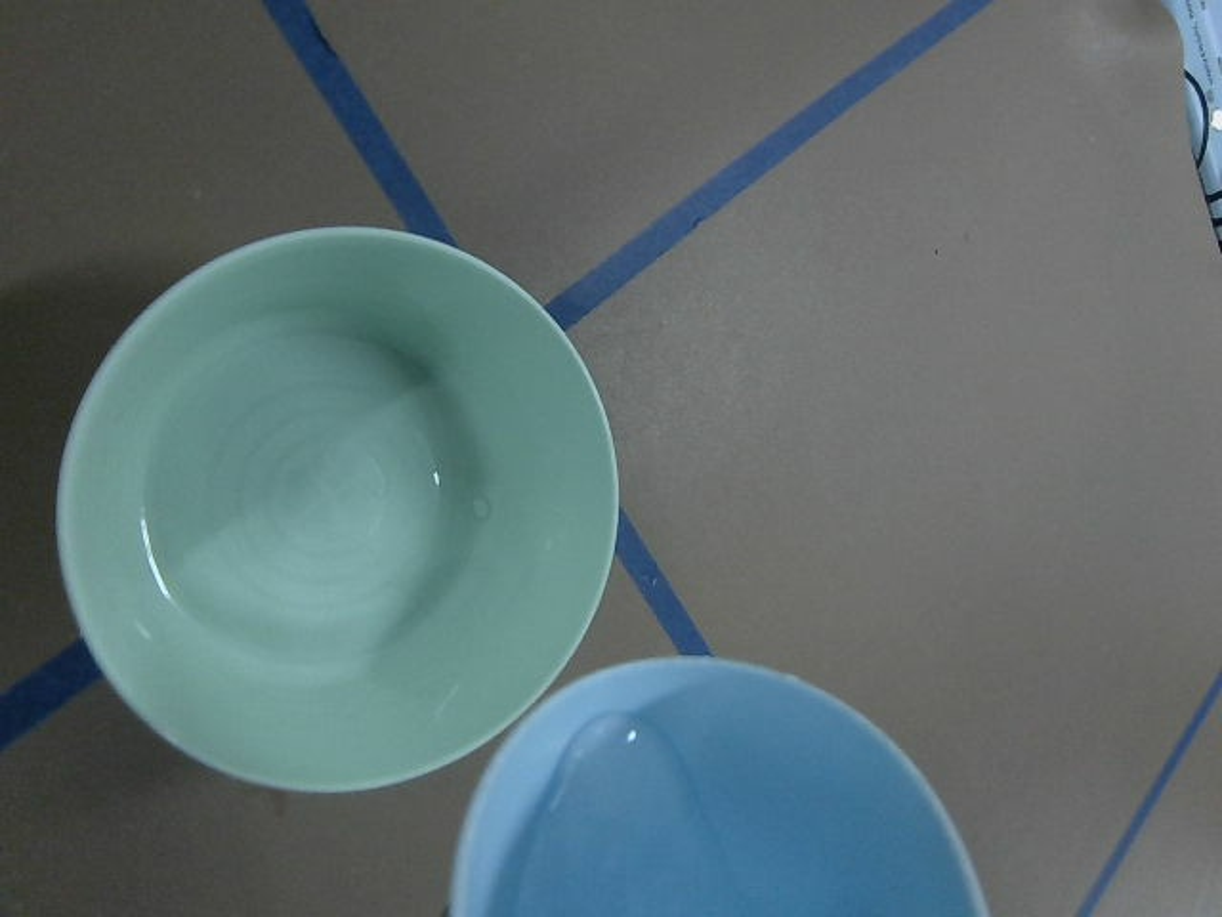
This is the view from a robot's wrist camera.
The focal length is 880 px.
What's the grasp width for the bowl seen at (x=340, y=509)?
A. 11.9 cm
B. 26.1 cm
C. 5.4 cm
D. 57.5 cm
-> A
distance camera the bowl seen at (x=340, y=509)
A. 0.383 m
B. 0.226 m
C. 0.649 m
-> B
